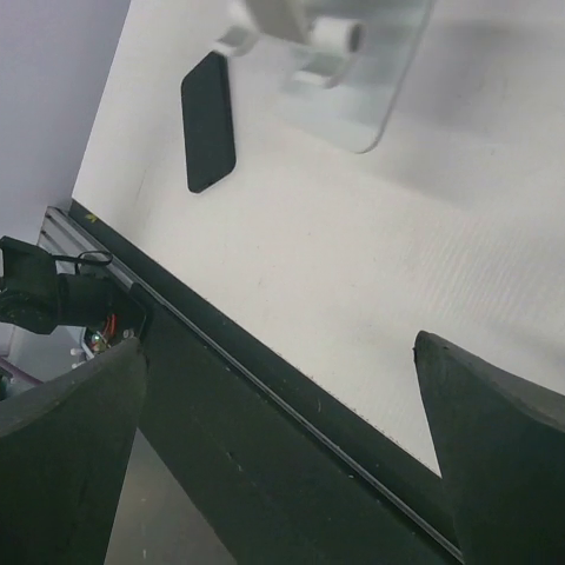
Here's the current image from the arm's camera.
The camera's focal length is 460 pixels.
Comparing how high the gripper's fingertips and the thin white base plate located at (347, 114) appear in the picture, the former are lower.
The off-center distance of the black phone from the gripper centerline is 8.3 cm to the left.
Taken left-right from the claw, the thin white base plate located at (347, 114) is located 3.1 cm to the right.
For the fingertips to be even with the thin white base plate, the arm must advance 12.1 cm.
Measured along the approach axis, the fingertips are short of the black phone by 38.6 cm.
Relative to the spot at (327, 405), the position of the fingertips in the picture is higher.
